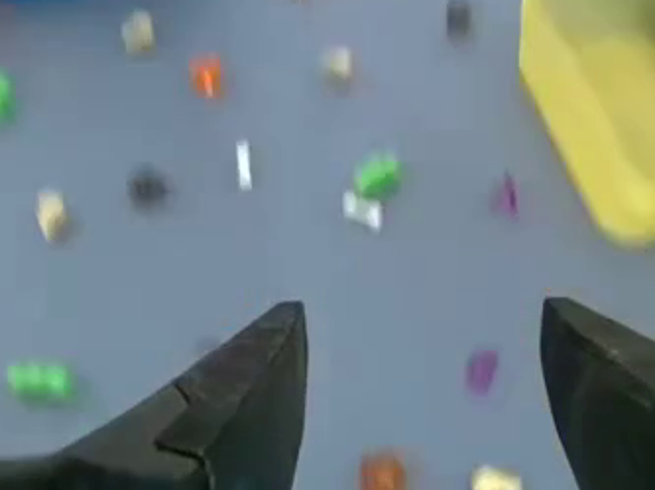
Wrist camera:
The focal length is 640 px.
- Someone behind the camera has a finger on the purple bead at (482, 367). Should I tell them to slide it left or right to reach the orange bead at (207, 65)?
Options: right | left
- left
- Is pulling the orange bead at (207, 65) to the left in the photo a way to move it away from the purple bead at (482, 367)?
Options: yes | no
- yes
